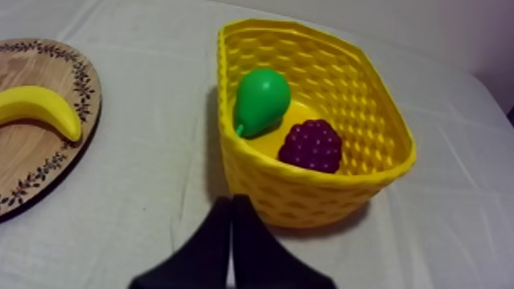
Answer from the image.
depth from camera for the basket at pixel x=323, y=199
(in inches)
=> 9.4 inches, roughly.
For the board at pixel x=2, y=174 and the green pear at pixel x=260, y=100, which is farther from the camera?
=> The green pear is the more distant one.
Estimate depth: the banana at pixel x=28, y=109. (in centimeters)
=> 29.3 centimeters.
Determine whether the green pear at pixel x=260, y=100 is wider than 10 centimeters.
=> no
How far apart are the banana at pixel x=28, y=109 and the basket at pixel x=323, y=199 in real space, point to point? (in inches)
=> That's roughly 11.9 inches.
